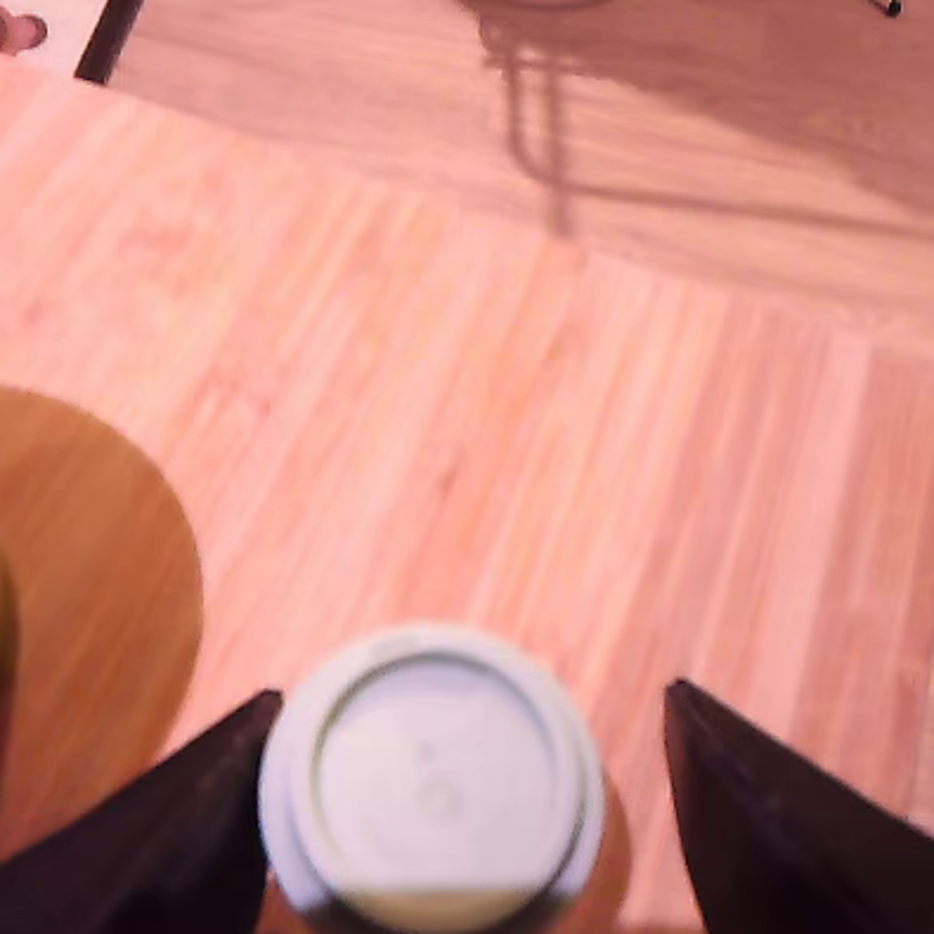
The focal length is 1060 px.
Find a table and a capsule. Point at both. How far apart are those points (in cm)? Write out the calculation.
Table: at (611, 450), depth ≈ 17.9 cm
Capsule: at (426, 783), depth ≈ 10.4 cm
Offset across the image ≈ 4.6 cm
Depth offset = 17.9 − 10.4 = 7.5 cm
Straight-line distance = √(offset across the image² + depth offset²) = √(4.6² + 7.5²) = 8.8 cm
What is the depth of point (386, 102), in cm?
124.0
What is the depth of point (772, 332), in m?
0.19
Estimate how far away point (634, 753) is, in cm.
15.5
